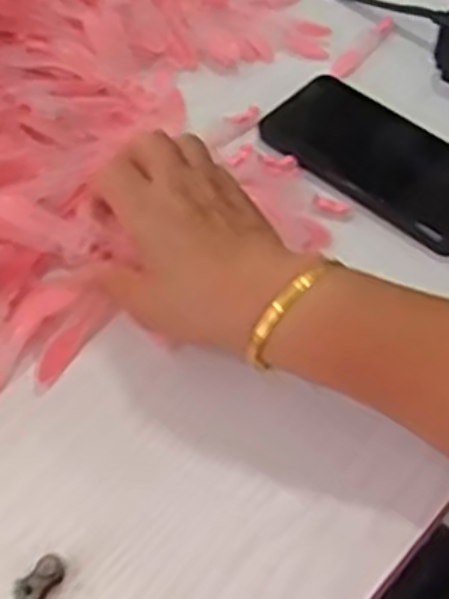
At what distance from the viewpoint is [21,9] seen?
60.0 centimetres

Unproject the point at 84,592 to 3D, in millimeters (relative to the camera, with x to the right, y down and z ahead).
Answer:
(-60, 130, 416)

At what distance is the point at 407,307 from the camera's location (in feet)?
1.349

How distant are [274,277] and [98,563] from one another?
15.3cm

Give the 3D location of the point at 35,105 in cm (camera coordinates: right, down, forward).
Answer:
(-11.7, -12.3, 56.3)

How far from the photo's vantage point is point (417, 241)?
52.0 centimetres

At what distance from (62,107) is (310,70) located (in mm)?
174

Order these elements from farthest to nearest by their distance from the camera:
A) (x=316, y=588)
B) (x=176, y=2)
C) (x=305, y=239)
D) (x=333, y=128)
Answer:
(x=176, y=2) > (x=333, y=128) > (x=305, y=239) > (x=316, y=588)

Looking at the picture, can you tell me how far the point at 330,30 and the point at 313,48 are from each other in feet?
0.078

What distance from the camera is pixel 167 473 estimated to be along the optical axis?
17.49 inches

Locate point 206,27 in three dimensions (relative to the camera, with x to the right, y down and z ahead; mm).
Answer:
(-13, -199, 631)

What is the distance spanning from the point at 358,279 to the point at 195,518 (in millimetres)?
136

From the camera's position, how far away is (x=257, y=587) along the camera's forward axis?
40.8 cm

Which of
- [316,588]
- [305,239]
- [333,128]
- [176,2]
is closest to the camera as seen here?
[316,588]

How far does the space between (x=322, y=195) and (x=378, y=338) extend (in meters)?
0.157

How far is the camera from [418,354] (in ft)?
1.315

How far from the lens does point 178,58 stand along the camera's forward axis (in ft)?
2.032

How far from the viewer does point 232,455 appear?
0.449 meters

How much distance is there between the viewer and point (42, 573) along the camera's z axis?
40.9 centimetres

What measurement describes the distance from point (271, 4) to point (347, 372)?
35.5cm

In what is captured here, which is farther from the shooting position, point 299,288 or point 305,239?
point 305,239

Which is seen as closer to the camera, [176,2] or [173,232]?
[173,232]

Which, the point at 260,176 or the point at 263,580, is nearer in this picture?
the point at 263,580
